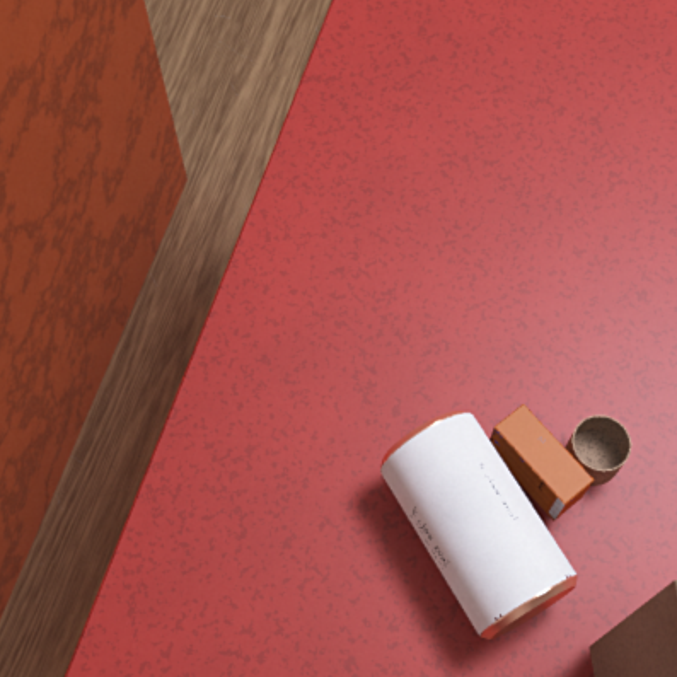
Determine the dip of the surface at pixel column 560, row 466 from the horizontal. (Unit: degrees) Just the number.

0

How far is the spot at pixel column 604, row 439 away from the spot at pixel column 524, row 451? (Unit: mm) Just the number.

69

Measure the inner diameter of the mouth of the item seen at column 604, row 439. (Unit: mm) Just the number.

34

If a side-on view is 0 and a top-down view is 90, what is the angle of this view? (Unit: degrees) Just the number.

66

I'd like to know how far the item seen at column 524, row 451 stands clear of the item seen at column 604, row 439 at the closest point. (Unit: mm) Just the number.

5

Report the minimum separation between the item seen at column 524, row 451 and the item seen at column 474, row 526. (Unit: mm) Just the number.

7

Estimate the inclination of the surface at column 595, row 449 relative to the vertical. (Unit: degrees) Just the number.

90

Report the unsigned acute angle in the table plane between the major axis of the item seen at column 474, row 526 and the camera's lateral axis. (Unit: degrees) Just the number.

60

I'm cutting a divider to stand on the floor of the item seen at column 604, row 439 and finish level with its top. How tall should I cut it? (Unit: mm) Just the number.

26

